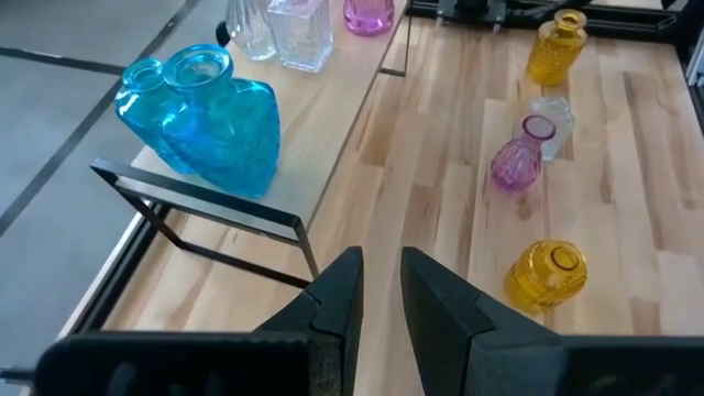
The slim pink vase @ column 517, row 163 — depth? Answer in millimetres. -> The depth is 440 mm.
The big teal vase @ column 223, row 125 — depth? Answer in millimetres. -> The depth is 247 mm.
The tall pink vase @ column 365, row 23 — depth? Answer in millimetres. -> The depth is 432 mm.
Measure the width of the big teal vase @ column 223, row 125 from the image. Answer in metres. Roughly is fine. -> Approximately 0.08 m.
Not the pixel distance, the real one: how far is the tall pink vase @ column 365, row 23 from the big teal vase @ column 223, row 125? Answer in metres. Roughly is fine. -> Roughly 0.27 m.
